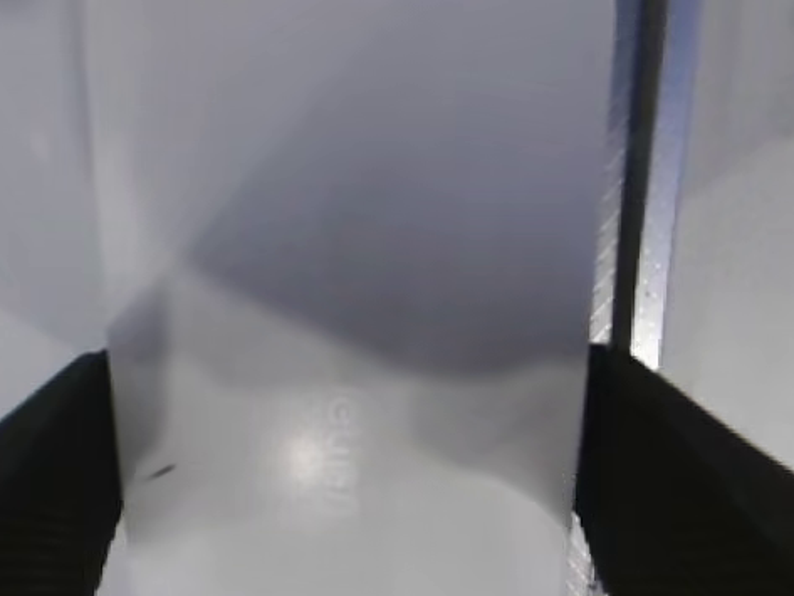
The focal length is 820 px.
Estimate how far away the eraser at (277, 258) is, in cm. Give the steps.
Actual span ≈ 5.9 cm
Edges: (104, 258), (593, 258)
Span in pixels = 593 - 104 = 489 px
Distance = focal length · actual span / span in pixels = 820 · 5.9 / 489 = 9.9 cm
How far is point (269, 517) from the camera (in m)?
0.110
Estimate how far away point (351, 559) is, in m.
0.112
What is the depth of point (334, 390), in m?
0.103
